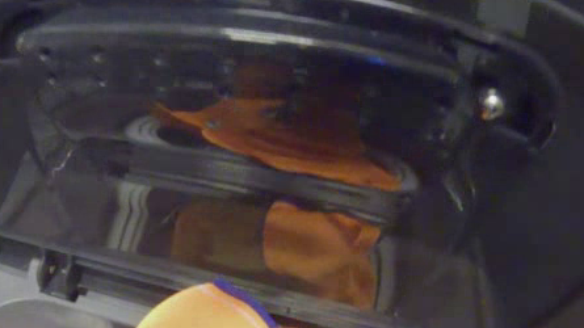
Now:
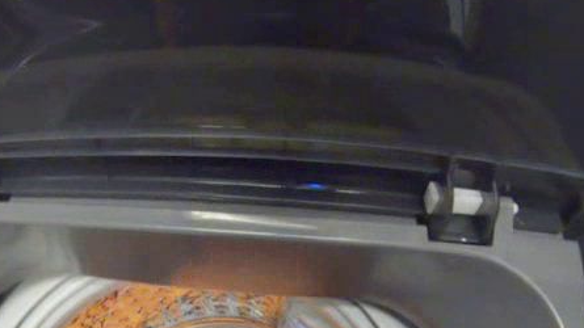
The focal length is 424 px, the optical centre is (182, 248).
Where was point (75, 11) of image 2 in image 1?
[180, 212]
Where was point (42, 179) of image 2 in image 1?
[110, 282]
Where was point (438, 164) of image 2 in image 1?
out of view
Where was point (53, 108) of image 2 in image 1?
[143, 252]
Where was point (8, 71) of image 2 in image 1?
[119, 225]
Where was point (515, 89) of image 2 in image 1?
[447, 301]
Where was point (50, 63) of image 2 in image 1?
[151, 231]
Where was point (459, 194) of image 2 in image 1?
out of view
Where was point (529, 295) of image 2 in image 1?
out of view
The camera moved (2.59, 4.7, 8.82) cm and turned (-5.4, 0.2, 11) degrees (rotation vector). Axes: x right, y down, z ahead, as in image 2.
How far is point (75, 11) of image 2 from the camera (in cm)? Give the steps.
Match in image 1: (180, 212)
Lens distortion: too large to triangulate
Depth ≈ 10.8 cm
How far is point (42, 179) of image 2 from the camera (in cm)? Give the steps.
Match in image 1: (110, 282)
Lens distortion: too large to triangulate
Depth ≈ 19.4 cm
